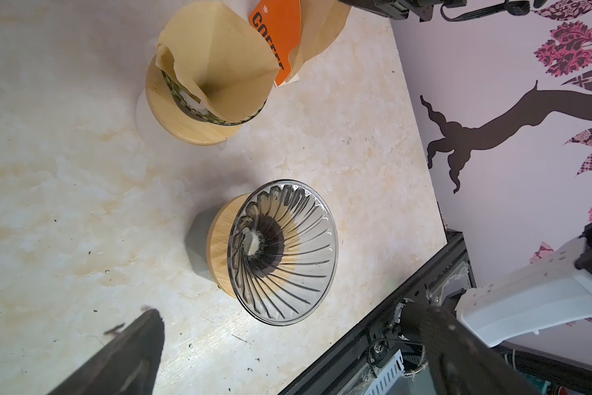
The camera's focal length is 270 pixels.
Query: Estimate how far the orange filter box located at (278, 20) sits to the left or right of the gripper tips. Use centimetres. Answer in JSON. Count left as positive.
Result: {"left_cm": 1.5}
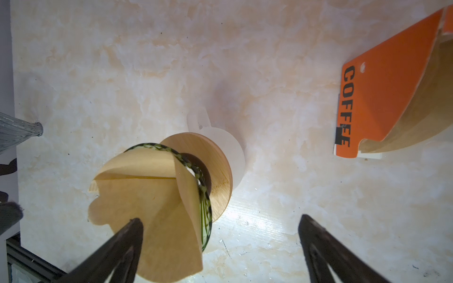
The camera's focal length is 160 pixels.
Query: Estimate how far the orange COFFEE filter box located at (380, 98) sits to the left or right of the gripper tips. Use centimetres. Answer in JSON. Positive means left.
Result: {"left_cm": -14.2}
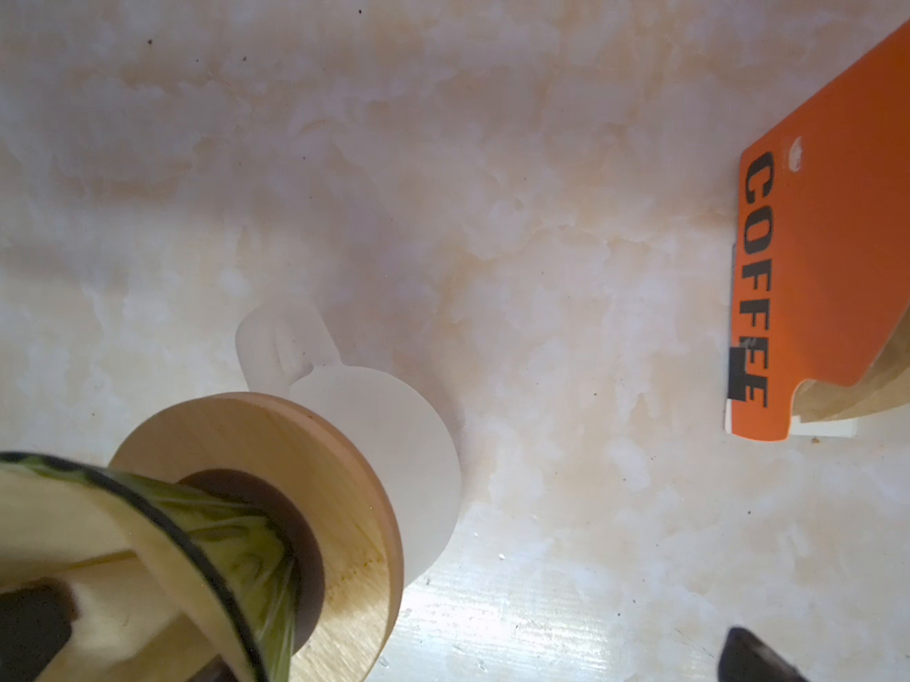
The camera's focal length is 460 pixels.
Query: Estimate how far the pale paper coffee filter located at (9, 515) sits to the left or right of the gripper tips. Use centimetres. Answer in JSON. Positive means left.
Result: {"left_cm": 9.5}
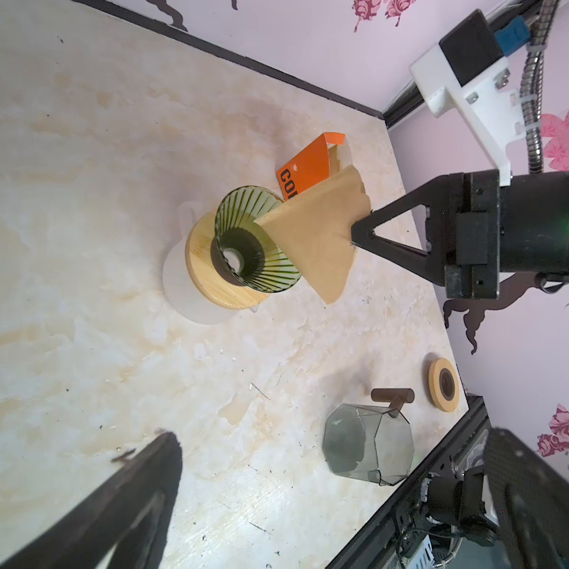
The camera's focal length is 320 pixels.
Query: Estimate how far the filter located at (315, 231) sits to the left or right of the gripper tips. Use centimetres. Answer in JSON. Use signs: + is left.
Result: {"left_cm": 1.0}
